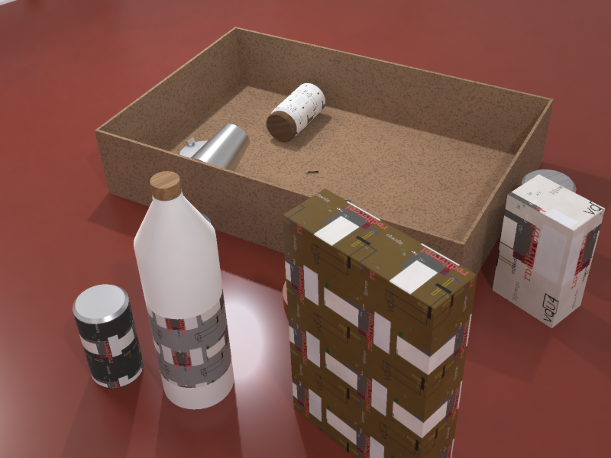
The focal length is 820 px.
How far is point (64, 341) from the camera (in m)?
1.09
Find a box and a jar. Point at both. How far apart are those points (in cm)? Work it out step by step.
Box: pixel (546, 249), depth ≈ 102.4 cm
Jar: pixel (295, 112), depth ≈ 141.5 cm
Difference in the image plane ≈ 38.9 cm
Depth difference = 141.5 − 102.4 = 39.1 cm
Total distance = √(difference in the image plane² + depth difference²) = √(38.9² + 39.1²) = 55.2 cm
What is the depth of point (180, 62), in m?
1.69
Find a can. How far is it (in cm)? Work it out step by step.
Location: (108, 335)
Edge pixels: (95, 285), (124, 385)
Span in pixels = √((124 − 95)² + (385 − 285)²) = 104 px
Actual span ≈ 13.2 cm
Depth = focal length × actual span ÷ span in pixels = 820 × 13.2 ÷ 104 = 104.1 cm
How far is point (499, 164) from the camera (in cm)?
136.9
